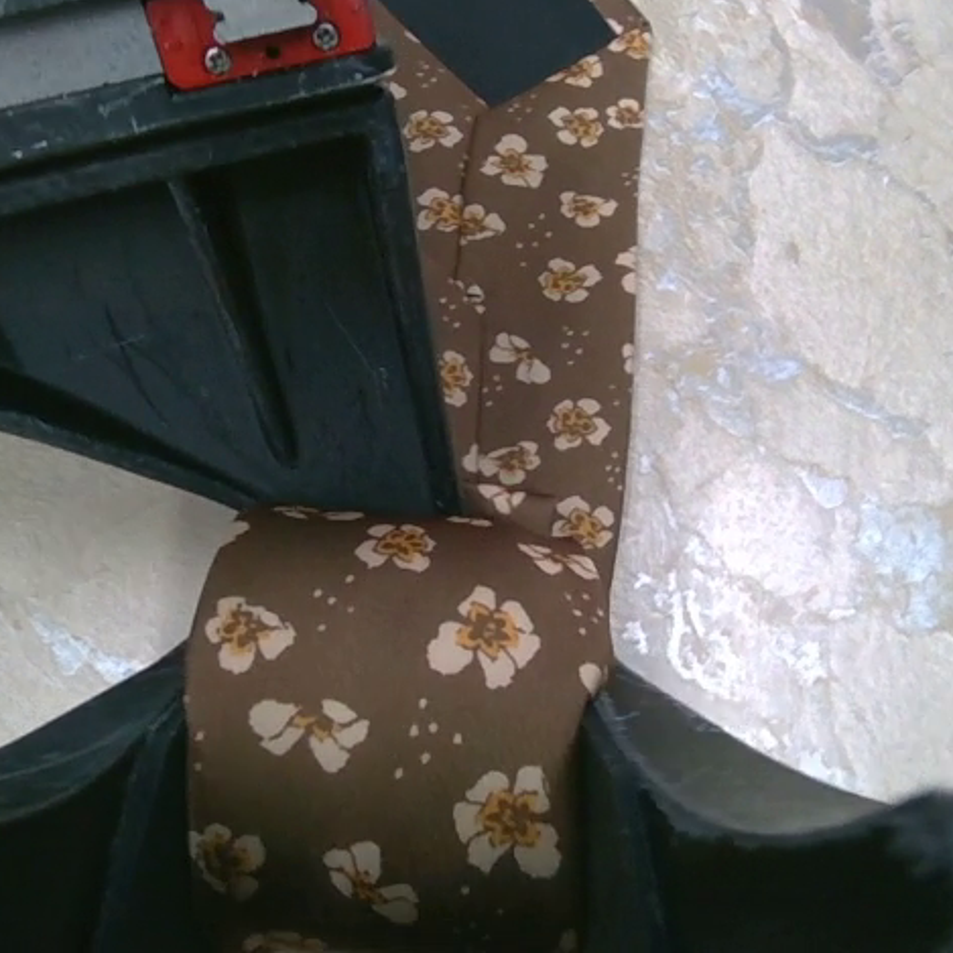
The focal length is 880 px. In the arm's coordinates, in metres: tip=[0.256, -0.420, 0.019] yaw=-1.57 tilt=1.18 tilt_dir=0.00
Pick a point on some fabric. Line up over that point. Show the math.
Fabric: at (397, 653)
Spot straight below the gripper: (405, 613)
Gap right in the picture ~ 0.001 m
Gap up in the picture ~ -0.012 m
Picture right, in the arm's axes = (cos(yaw), sin(yaw)) = (cos(-1.57), sin(-1.57)) = (0.001, -1.000)
Picture up, in the arm's axes = (-sin(yaw), cos(yaw)) = (1.000, 0.001)
Move = gap right * picture right + gap up * picture up = 0.001 * (0.001, -1.000) + (-0.012) * (1.000, 0.001) = (-0.012, -0.001) m
New position = tip + move = (0.256, -0.420) + (-0.012, -0.001) = (0.244, -0.421) m
Distance to move = sqrt((-0.012)**2 + (-0.001)**2) = 0.012 m
Lined up to begin with (within 0.02 m)? 0.012 < 0.02, so yes
